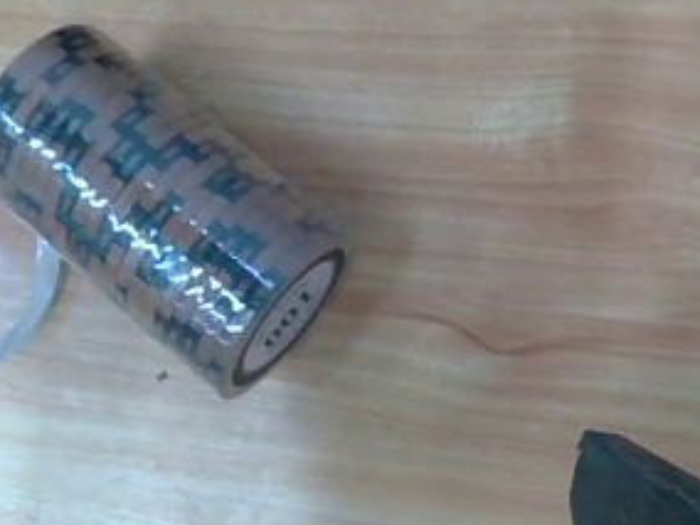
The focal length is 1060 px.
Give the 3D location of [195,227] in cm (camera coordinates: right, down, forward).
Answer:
(-2.7, -0.6, 18.5)

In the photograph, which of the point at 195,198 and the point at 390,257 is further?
the point at 390,257

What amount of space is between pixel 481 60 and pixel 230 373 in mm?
81

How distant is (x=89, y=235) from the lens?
0.628ft

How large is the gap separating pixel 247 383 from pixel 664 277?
0.082 meters

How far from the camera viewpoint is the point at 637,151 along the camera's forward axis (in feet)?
0.677

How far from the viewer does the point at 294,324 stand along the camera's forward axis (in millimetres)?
205

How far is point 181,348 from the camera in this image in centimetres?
19.1

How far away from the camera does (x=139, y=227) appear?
0.187 metres

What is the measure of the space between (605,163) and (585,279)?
2.3cm

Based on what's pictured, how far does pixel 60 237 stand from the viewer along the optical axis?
197 millimetres

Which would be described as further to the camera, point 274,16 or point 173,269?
point 274,16

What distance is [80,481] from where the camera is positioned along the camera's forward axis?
0.755 ft

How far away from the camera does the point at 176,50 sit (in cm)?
23.0

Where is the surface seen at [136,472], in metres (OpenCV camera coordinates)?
(-0.047, 0.046, 0.227)

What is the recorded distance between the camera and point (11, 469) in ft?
0.768

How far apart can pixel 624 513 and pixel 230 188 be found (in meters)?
0.095

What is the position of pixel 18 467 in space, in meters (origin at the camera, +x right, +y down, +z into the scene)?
(-0.075, 0.046, 0.234)

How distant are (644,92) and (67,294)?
128 mm

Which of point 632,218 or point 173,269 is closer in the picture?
point 173,269

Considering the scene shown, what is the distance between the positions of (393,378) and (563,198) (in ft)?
0.160
